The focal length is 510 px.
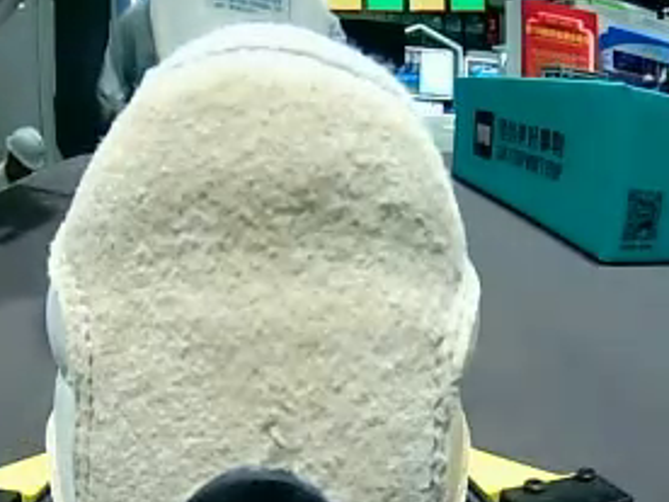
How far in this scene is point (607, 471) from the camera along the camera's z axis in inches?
6.02

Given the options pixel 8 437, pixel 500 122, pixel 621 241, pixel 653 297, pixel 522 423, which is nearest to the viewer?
pixel 8 437

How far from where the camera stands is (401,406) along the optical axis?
68 millimetres

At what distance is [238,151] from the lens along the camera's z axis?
0.069 m

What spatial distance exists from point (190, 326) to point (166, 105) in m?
0.032

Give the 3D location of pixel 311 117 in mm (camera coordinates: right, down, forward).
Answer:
(-3, -19, 72)

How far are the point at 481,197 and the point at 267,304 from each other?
0.552 metres

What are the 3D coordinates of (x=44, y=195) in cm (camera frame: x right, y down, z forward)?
(-35.0, -7.1, 55.3)

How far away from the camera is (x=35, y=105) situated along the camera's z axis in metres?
3.818

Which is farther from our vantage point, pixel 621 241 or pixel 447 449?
pixel 621 241

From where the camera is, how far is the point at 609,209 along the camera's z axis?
364 millimetres

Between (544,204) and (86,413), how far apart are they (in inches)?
18.35

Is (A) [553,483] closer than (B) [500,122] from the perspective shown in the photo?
Yes

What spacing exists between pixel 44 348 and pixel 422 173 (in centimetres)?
21.4

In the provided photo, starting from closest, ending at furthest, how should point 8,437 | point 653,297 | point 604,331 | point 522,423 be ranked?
point 8,437
point 522,423
point 604,331
point 653,297

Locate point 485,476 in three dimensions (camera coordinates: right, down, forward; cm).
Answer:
(3.1, 4.4, 9.2)

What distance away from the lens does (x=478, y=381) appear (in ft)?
0.700

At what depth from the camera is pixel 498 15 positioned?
6.699 meters

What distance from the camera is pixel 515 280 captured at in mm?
332

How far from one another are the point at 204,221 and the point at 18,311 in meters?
0.244

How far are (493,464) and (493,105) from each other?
529 millimetres

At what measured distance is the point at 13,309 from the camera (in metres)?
0.254
